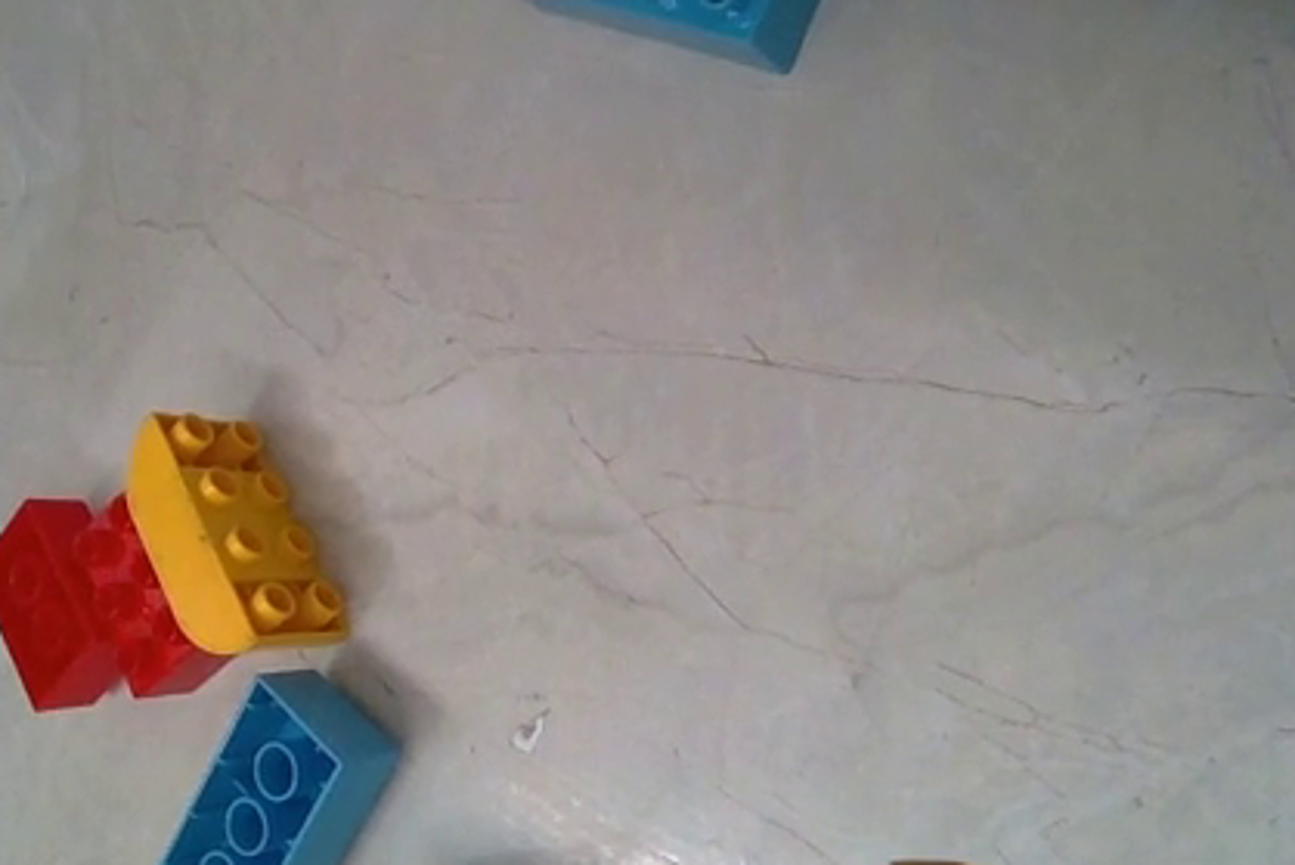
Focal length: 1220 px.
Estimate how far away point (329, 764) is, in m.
0.272
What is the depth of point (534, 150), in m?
0.268
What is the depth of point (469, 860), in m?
0.267
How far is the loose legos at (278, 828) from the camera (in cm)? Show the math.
Actual size ≈ 3.7 cm
Endpoints: (201, 784), (338, 863)
Size in pixels = √((338 − 201)² + (863 − 784)²) = 158 px
Depth = focal length × actual size / size in pixels = 1220 × 3.7 / 158 = 28.6 cm
